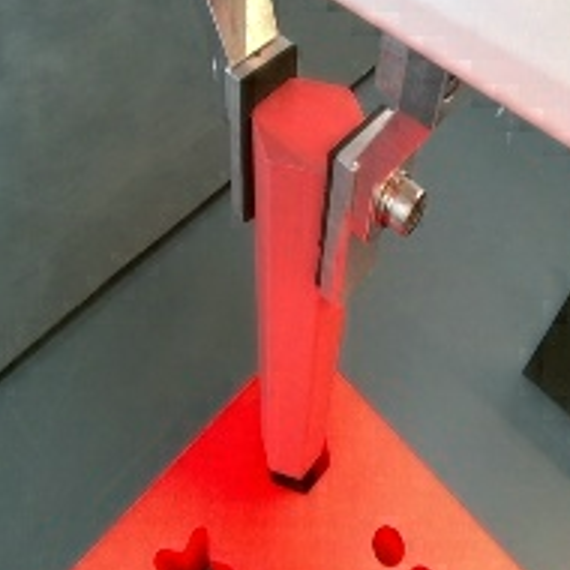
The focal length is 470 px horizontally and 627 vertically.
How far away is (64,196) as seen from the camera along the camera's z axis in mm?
335

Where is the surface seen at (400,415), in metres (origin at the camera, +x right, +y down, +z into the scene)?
(0.076, 0.065, 0.308)

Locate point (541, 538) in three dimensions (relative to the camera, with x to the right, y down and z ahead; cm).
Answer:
(15.0, 11.1, 27.1)

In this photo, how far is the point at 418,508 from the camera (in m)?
0.228

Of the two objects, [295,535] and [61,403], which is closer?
[295,535]

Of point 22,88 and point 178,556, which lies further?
point 22,88

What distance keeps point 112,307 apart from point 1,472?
0.110 m

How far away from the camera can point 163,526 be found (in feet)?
0.725

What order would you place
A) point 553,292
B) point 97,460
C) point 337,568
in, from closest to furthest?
point 337,568, point 97,460, point 553,292

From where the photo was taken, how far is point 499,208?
1.329 ft

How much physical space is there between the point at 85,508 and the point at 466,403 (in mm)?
249

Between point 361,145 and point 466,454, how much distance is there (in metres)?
0.229

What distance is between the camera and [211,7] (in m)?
0.123

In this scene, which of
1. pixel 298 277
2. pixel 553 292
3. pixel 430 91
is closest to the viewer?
pixel 430 91

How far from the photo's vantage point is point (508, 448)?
29.8 cm

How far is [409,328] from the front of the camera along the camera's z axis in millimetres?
343

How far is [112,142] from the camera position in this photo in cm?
35.4

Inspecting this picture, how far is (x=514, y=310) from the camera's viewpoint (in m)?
0.353

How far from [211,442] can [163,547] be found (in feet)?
0.151

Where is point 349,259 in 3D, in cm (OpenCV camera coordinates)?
(1.8, -0.5, 13.0)

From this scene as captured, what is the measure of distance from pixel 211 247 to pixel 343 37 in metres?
0.246

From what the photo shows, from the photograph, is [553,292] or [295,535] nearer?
[295,535]

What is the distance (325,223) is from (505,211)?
327 millimetres
